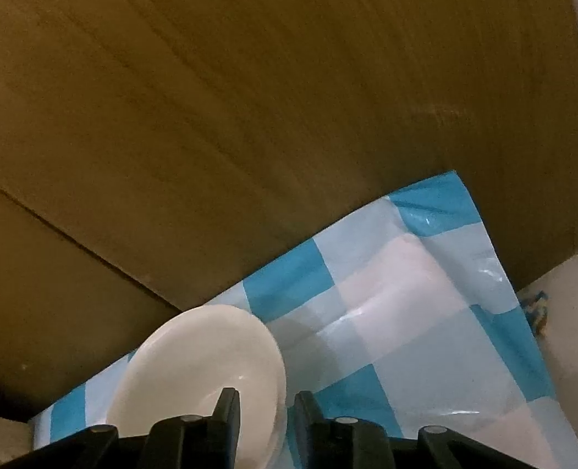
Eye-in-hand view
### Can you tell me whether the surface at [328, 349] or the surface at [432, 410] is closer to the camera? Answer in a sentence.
That's the surface at [432, 410].

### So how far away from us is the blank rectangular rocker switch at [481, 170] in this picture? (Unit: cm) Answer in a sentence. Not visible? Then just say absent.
absent

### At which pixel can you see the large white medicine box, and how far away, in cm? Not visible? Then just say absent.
absent

